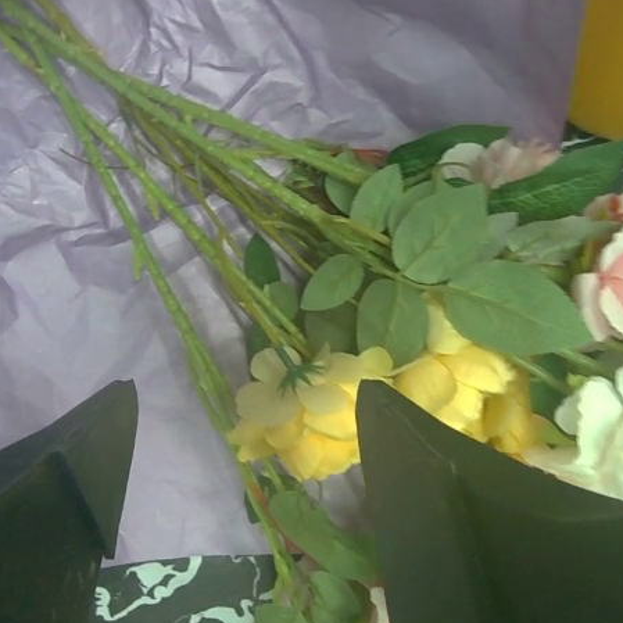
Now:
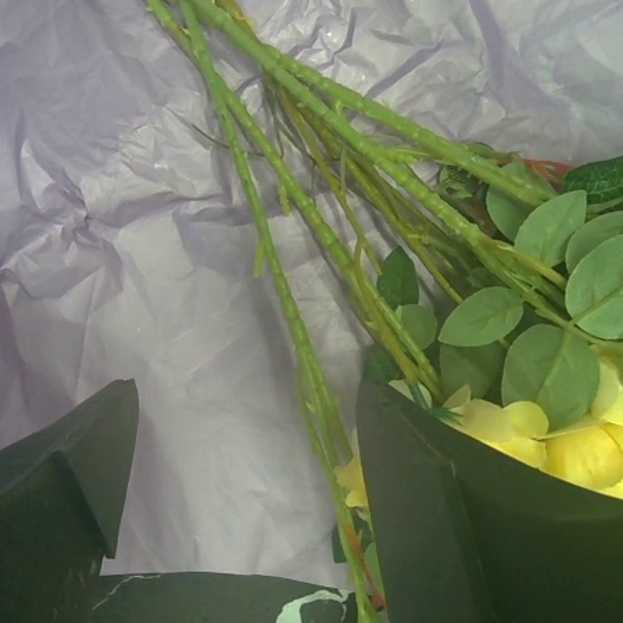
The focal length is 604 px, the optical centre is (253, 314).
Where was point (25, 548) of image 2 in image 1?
on the gripper
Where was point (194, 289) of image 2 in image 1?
[86, 303]
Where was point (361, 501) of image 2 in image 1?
[252, 455]
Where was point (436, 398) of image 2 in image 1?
[305, 358]
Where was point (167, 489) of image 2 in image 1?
hidden
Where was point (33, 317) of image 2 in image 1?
out of view
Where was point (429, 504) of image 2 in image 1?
on the gripper
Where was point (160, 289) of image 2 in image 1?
[53, 307]
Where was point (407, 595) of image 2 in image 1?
on the gripper
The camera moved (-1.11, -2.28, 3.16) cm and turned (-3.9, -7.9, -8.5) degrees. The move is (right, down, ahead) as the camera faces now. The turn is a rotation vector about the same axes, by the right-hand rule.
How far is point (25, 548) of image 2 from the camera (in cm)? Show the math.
Match in image 1: it moves with the camera, so can't triangulate
Depth ≈ 7.7 cm
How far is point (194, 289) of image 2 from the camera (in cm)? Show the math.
Match in image 1: (86, 303)
Lens distortion: small
Corrected for the turn = (86, 303) rotated by (3.9, 7.9, 8.5) degrees = (178, 245)
Shift in y = 245 - 289 = -44 px
Pixels from centre = 245 - 314 = -69 px
Depth = (focal length × move down - pixels from centre × move ahead) / shift = (604 × (-2.28) - (-69) × 3.16) / (-44) = (-1377.12 - (-218.04)) / (-44) = -1159.08 / (-44) = 26.3 cm
